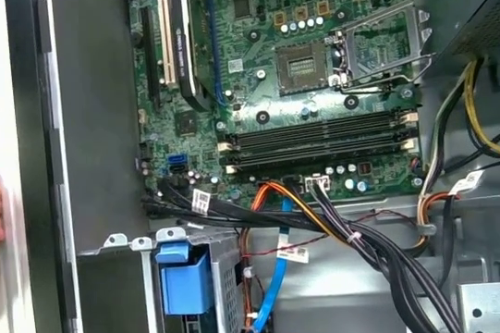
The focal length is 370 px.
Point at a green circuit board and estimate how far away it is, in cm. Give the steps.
Pixel: (276, 71)
Edges: (138, 99), (419, 99)
Span in pixels = 419 - 138 = 281 px
Physical span ≈ 24.8 cm
Distance from the camera = focal length × physical span / span in pixels = 370 × 24.8 / 281 = 32.7 cm
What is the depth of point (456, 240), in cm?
23.7
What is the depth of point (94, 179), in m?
0.251
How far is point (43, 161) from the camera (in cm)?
20.3
